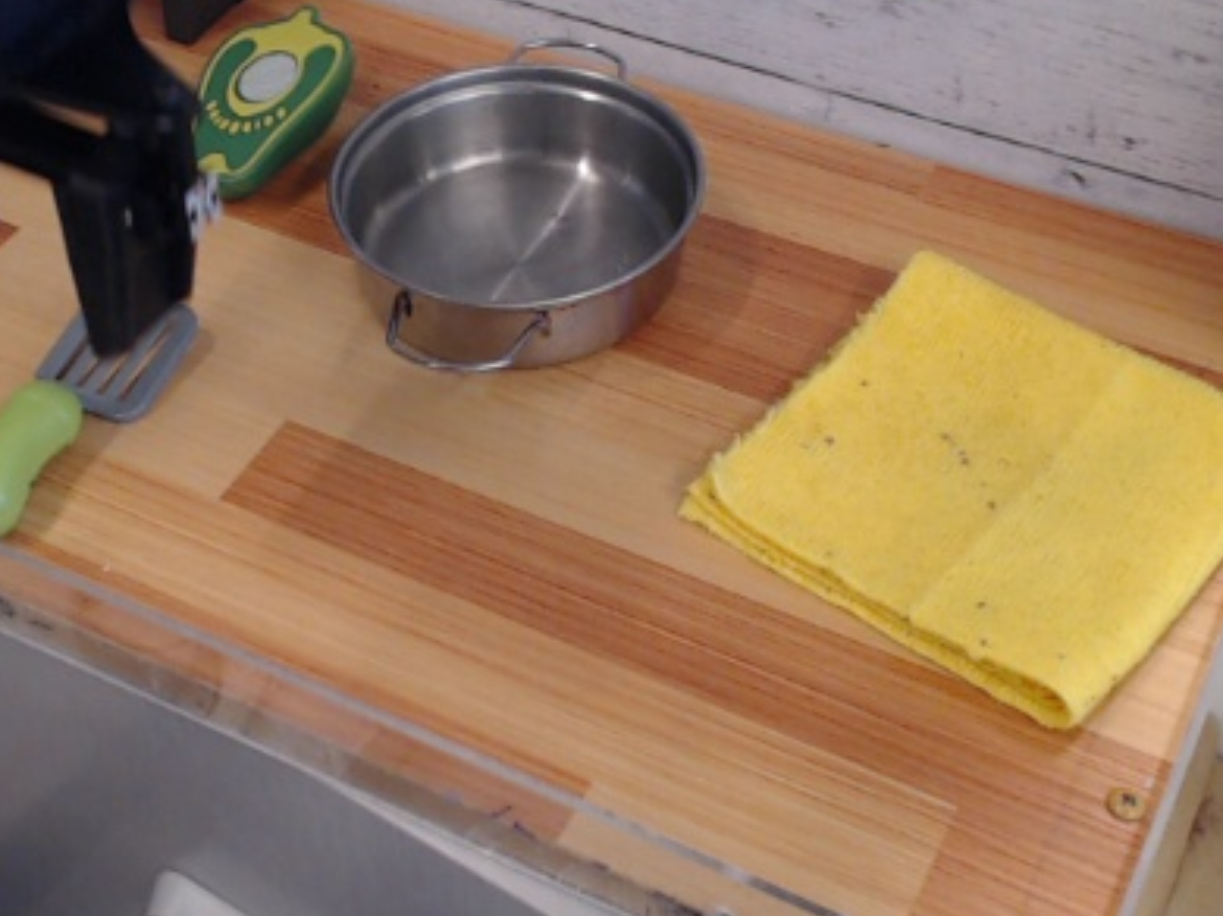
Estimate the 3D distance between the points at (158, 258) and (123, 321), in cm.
1.9
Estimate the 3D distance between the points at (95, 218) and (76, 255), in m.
0.014
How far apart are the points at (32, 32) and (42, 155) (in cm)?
2.6
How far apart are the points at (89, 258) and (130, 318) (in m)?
0.017
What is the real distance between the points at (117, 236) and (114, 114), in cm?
2.6
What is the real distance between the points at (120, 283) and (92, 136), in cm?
3.1
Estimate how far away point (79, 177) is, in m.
0.370
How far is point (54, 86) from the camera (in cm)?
36.7
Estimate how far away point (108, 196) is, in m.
0.368
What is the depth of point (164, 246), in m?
0.405
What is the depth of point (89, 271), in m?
0.385
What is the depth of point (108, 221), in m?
0.372
